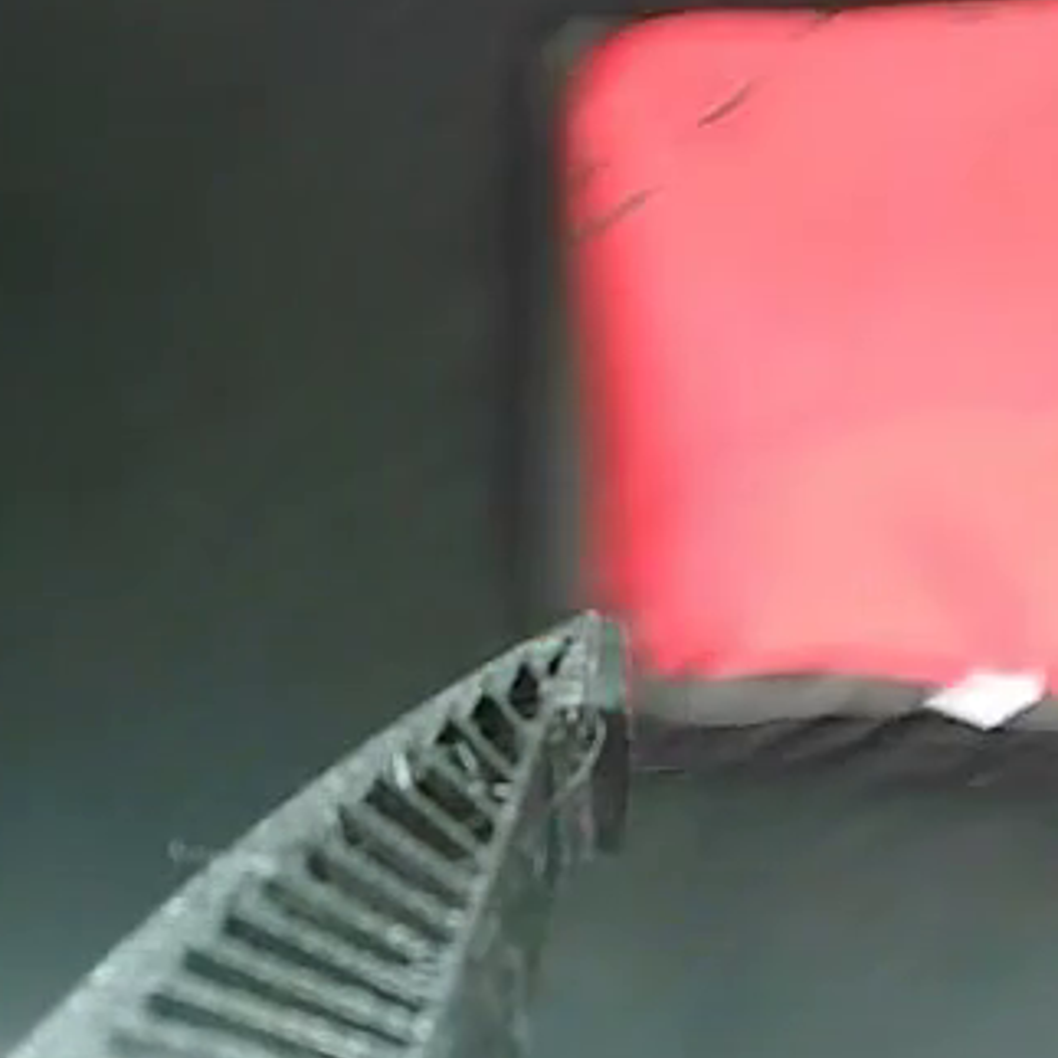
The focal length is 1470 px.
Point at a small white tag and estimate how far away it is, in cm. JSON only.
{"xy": [981, 699], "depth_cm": 29.5}
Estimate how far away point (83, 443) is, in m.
0.312
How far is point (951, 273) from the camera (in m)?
0.305
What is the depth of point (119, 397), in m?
0.315
